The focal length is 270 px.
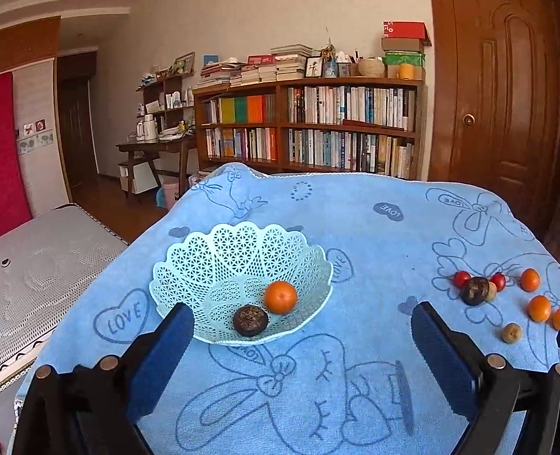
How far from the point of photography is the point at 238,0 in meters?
1.57

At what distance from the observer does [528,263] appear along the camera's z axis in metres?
0.34

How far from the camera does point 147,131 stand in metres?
2.26

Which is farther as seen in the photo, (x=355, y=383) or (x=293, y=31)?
(x=293, y=31)

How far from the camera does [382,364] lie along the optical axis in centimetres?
24.0

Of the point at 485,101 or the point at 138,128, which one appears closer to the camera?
the point at 485,101

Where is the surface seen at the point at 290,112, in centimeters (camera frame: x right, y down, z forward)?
(5.3, -70.3, 155.0)

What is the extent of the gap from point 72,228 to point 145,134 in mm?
1253

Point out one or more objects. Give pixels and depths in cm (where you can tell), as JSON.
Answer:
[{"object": "pale teal lattice basket", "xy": [198, 263], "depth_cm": 36.9}, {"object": "bookshelf", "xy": [308, 126], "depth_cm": 145.5}, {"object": "blue cartoon-print cloth", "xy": [347, 404], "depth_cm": 20.3}, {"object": "bed", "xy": [39, 267]}]

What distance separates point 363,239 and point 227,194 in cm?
26.9

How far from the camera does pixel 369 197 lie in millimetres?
596

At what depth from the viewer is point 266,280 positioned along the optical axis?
1.218 feet

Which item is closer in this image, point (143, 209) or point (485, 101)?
point (485, 101)

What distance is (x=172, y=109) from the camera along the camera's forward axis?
223.6 cm

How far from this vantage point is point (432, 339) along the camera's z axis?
8.3cm

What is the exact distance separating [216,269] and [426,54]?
4.950 feet

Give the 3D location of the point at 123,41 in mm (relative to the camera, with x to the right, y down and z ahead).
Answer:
(-2334, -2671, 2735)

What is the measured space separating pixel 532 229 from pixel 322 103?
1440 mm
